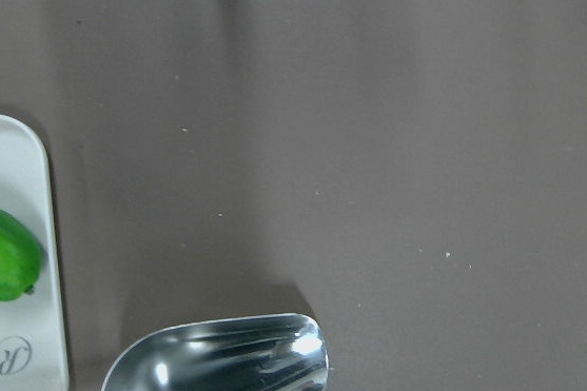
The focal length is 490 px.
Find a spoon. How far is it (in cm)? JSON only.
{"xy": [252, 363], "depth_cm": 33.2}
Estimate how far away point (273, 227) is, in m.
0.342
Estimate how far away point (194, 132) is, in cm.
34.1
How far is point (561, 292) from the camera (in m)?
0.337
